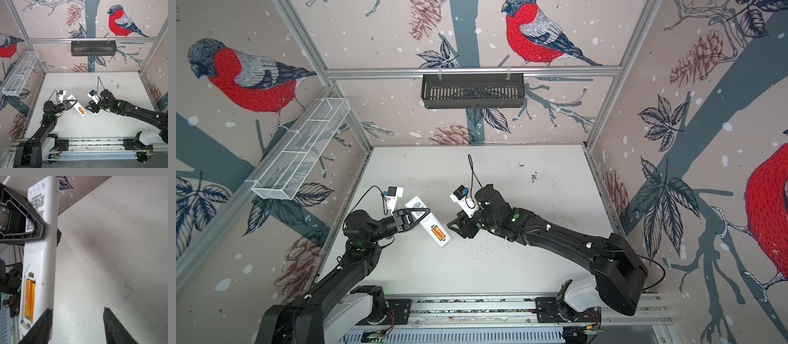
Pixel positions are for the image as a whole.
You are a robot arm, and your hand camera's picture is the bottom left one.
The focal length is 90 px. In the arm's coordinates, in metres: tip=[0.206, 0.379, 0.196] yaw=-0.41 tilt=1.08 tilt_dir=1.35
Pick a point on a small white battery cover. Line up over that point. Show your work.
Small white battery cover: at (121, 296)
Going straight down, the gripper lands at: (100, 319)
Offset right in the picture ≈ 0.060 m
Offset up in the picture ≈ 0.047 m
Picture right, in the arm's axes = (cos(yaw), sin(yaw)) = (cos(-0.41), sin(-0.41)) = (0.917, -0.399)
Picture up, in the arm's axes = (-sin(yaw), cos(yaw)) = (0.399, 0.917)
Move = offset right × picture right + offset up × picture up = 0.060 × (0.917, -0.399) + 0.047 × (0.399, 0.917) = (0.074, 0.019) m
Goal = tip + move = (0.206, 0.379) + (0.074, 0.019) = (0.280, 0.398) m
Length of the move = √(0.074² + 0.019²) = 0.076 m
Lined up before moving (within 0.02 m)? 0.076 ≥ 0.02, so no
